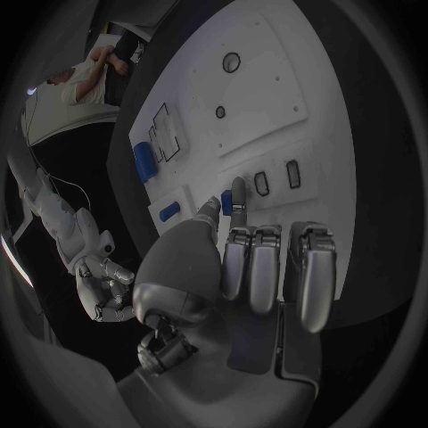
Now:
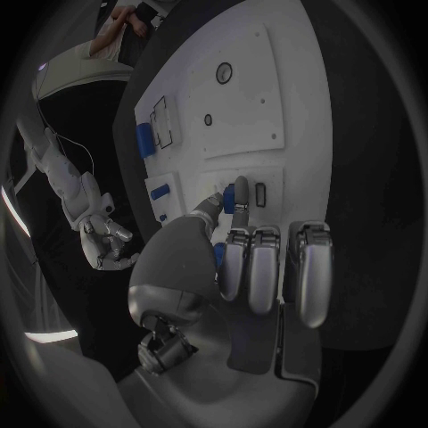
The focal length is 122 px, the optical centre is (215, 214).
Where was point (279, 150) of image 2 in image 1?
[301, 123]
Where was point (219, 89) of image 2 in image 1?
[228, 78]
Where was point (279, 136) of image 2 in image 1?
[301, 107]
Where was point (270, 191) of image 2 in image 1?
[303, 166]
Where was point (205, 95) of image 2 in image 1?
[213, 89]
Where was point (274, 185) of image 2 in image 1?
[305, 158]
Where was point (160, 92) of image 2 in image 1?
[158, 105]
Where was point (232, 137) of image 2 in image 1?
[251, 121]
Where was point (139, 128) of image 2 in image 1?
[137, 148]
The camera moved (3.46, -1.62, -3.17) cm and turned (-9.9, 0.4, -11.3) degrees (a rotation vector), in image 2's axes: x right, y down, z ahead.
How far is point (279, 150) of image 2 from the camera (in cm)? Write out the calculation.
In image 1: (301, 123)
Lens distortion: too large to triangulate
Depth by eye ≈ 11.0 cm
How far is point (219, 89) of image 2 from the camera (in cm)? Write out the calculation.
In image 1: (228, 78)
Lens distortion: too large to triangulate
Depth by eye ≈ 11.2 cm
